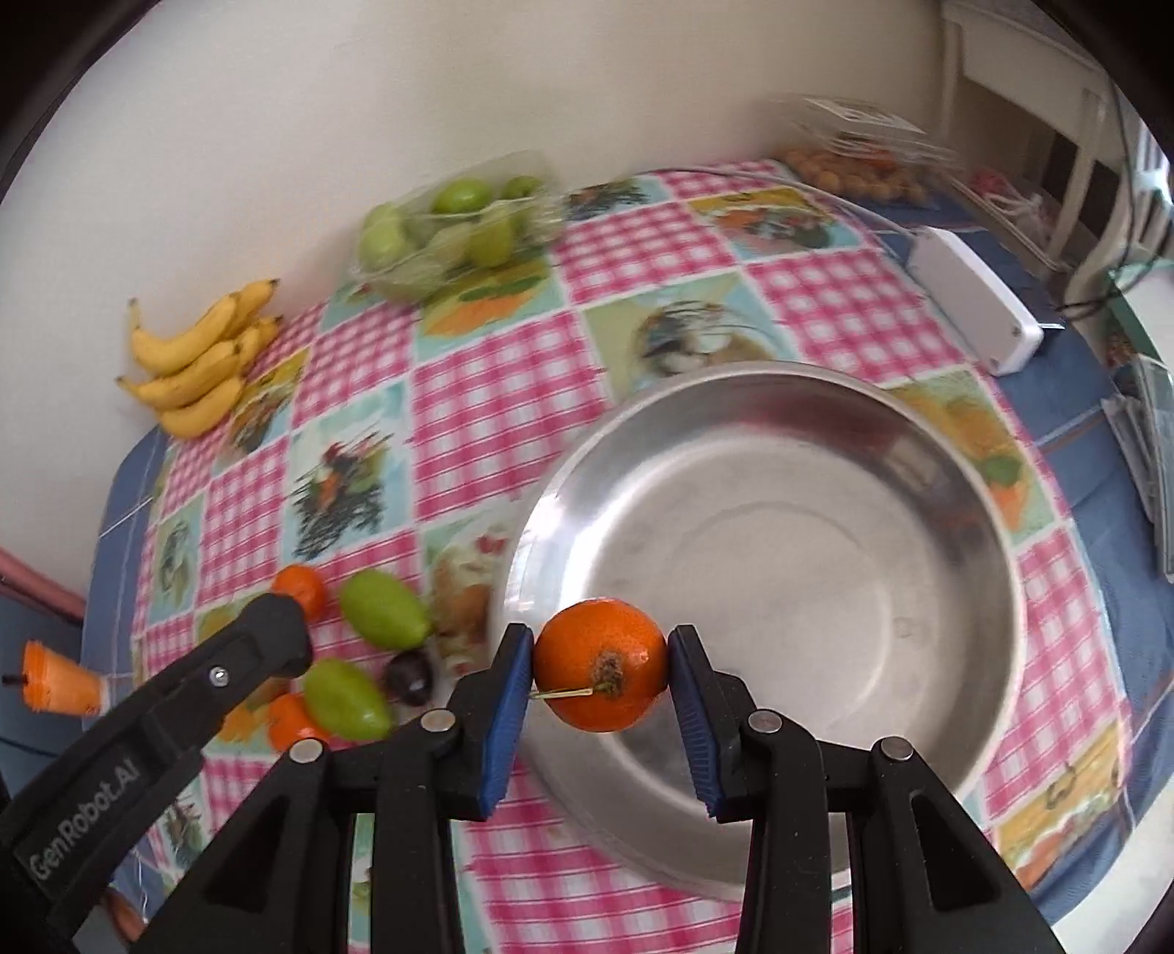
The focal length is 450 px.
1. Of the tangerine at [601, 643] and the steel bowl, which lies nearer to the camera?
the tangerine
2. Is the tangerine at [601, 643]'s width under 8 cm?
yes
